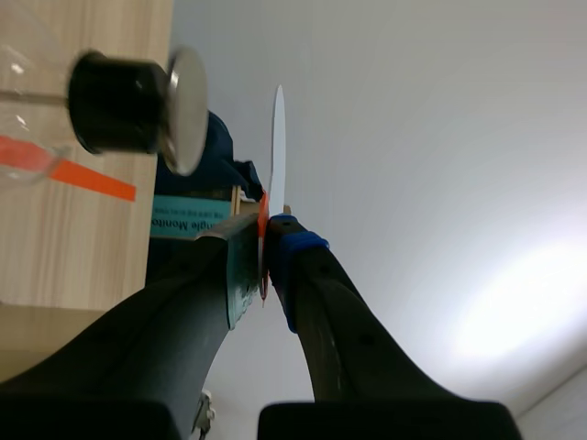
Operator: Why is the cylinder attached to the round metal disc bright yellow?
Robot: It's not yellow; it's black
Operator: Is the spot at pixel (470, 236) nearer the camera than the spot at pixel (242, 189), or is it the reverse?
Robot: The spot at pixel (242, 189) is closer to the camera.
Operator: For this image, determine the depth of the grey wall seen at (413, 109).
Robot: I'd say 0.995 meters.
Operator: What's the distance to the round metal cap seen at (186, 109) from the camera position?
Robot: 0.144 meters from the camera.
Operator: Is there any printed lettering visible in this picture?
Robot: Yes, there is
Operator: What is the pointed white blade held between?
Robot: The gripper's two dark fingers
